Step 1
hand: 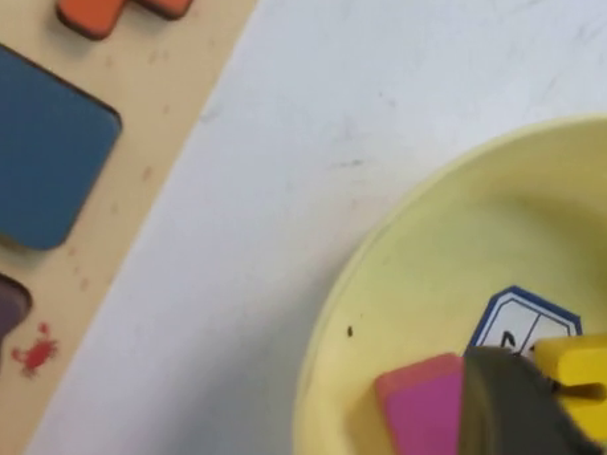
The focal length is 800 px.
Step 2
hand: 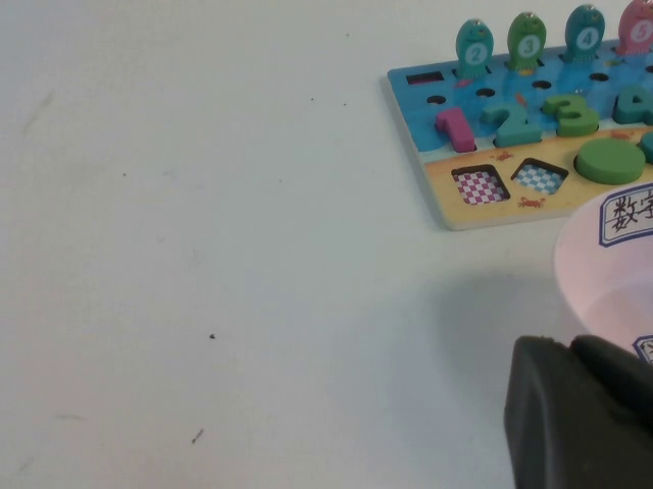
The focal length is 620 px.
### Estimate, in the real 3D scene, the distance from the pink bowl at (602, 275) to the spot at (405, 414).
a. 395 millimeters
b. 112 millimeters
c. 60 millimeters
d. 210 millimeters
b. 112 millimeters

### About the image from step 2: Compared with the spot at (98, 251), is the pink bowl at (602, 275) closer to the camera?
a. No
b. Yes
b. Yes

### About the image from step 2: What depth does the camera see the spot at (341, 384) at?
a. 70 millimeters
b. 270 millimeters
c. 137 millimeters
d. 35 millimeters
b. 270 millimeters

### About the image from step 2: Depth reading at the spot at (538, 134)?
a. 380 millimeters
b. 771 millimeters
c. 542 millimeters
a. 380 millimeters

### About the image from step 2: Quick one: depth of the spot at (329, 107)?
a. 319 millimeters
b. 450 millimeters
b. 450 millimeters

